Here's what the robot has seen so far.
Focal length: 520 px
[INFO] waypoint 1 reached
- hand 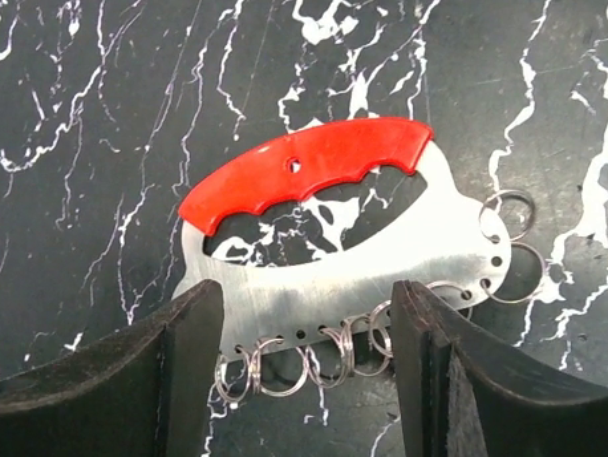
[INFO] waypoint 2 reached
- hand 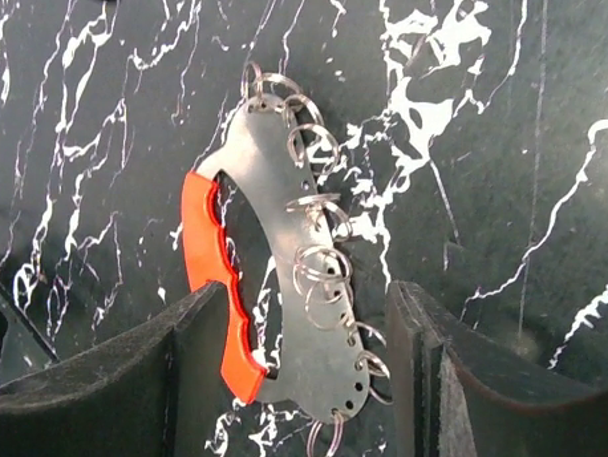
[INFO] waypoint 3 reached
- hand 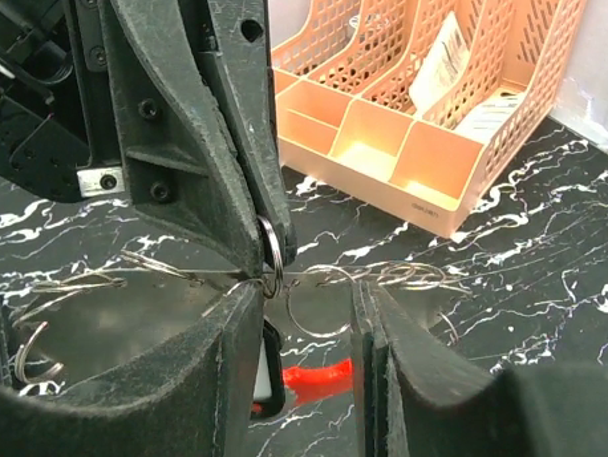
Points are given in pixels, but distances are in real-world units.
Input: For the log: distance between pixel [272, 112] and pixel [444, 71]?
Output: 22.2 in
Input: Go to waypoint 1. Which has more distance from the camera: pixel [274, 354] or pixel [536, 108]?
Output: pixel [274, 354]
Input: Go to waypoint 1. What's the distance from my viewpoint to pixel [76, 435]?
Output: 2.4 in
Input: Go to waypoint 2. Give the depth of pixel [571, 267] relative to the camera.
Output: 6.6 in
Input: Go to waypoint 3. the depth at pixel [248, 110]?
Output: 6.2 in
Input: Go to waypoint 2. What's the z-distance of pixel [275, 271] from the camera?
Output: 9.6 in
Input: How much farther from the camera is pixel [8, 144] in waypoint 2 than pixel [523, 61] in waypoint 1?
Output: 7.9 in
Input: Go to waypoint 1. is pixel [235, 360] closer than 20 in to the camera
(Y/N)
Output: Y
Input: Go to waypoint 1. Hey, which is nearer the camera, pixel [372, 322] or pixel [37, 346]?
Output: pixel [372, 322]
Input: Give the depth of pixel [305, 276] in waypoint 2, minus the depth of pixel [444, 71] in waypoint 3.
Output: -17.4 in
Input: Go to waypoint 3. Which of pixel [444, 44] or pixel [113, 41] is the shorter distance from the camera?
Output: pixel [113, 41]
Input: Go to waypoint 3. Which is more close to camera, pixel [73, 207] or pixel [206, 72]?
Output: pixel [206, 72]
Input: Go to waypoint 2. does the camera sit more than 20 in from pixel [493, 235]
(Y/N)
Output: N
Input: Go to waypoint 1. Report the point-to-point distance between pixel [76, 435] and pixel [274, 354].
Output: 6.7 in
